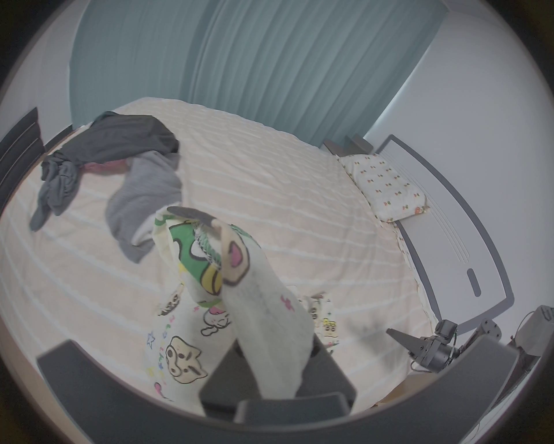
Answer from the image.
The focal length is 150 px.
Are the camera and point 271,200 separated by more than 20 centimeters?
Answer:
yes
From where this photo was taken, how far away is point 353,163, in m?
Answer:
about 1.003 meters
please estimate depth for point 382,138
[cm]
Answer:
about 110.7 centimeters
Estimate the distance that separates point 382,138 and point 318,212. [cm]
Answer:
about 125.9 centimeters
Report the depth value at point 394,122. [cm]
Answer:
about 98.2 centimeters
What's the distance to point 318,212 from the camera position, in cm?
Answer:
about 54.3 centimeters
